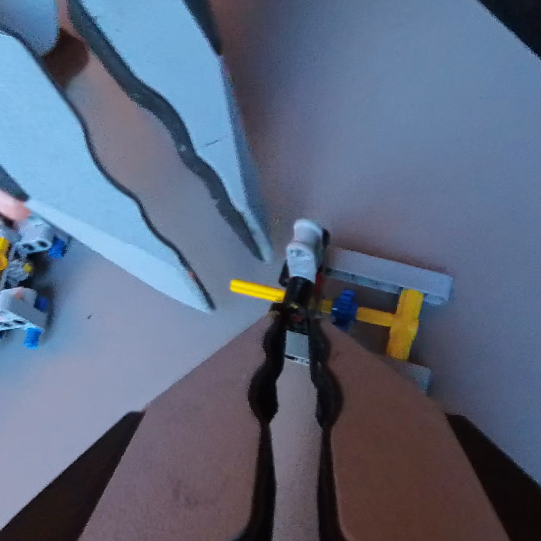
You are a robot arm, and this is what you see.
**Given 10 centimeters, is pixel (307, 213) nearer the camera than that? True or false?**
false

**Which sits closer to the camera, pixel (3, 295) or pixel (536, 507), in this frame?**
pixel (536, 507)

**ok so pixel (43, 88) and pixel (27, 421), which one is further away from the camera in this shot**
pixel (27, 421)

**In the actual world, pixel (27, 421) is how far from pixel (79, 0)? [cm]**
15.5

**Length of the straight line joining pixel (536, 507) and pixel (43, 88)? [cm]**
15.1

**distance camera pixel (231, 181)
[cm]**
16.5

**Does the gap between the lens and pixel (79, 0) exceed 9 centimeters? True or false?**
true

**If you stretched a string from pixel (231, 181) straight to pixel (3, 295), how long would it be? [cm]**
11.6

